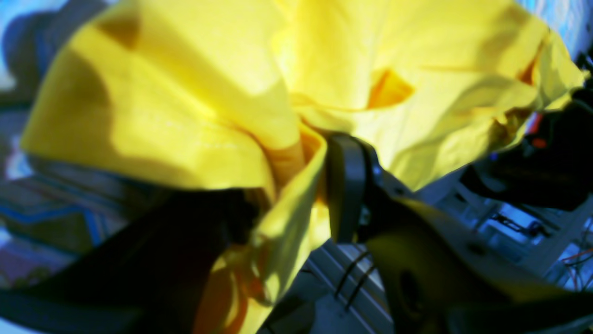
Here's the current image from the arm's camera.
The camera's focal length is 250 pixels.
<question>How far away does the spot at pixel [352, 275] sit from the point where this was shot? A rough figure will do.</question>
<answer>0.22 meters</answer>
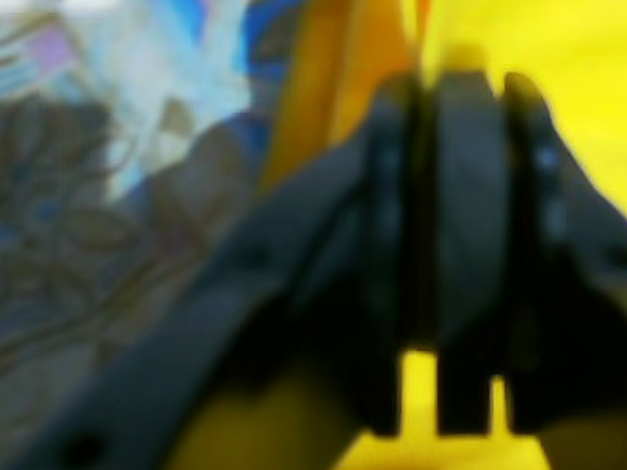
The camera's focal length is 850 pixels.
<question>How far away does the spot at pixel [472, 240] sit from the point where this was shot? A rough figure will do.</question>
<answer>0.09 meters</answer>
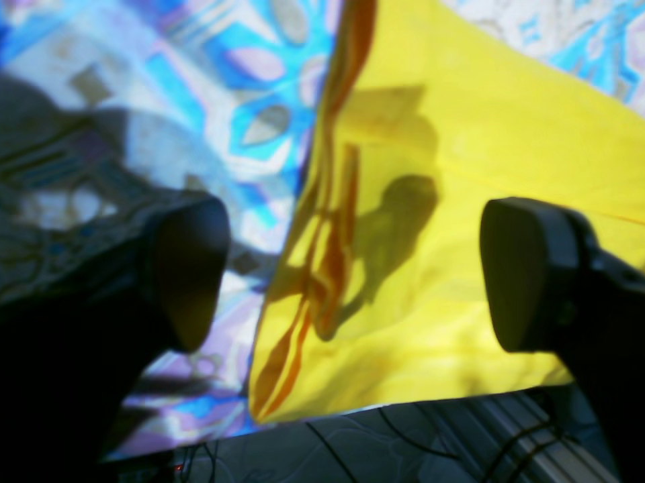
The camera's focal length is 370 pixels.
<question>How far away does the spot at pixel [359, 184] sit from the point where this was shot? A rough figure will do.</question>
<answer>0.13 meters</answer>
